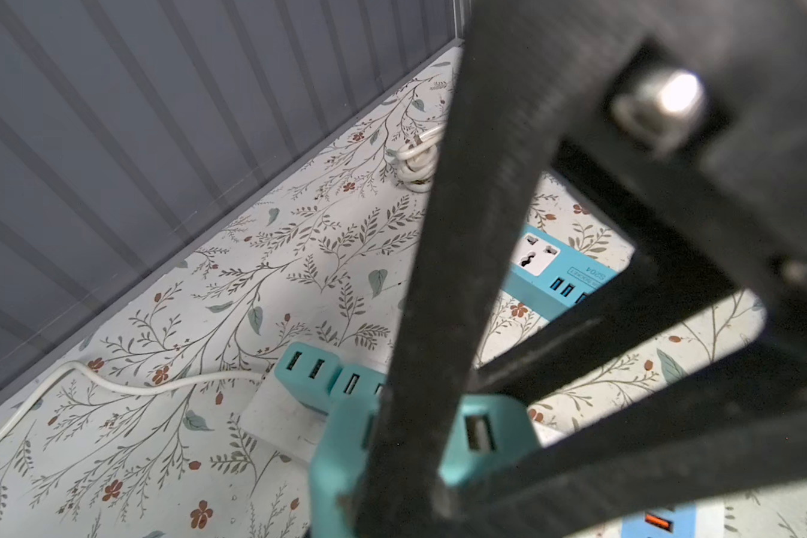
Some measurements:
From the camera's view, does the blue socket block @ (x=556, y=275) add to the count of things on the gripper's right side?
Yes.

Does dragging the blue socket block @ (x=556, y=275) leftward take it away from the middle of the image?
No.

